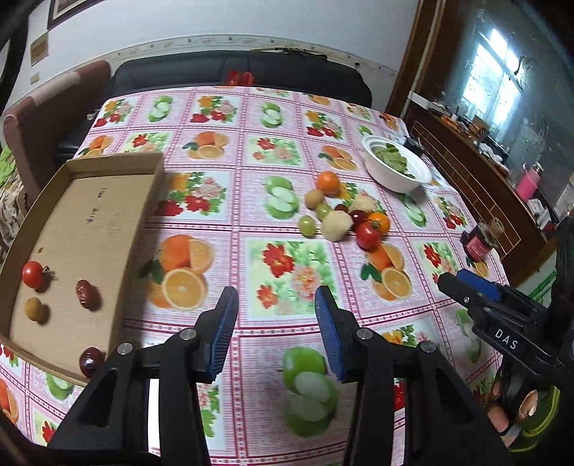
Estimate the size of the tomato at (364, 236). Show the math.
True span ≈ 2.9 cm
Edges: (357, 244), (374, 228)
Apparent span = √((374 − 357)² + (244 − 228)²) = 23 px
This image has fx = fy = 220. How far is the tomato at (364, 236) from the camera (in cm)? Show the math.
Depth = focal length × true span / apparent span = 220 × 2.9 / 23 = 27.7 cm
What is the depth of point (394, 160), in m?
0.358
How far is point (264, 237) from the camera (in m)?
0.259
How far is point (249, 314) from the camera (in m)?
0.199
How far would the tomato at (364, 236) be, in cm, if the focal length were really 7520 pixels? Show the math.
Depth = focal length × true span / apparent span = 7520 × 2.9 / 23 = 948.2 cm
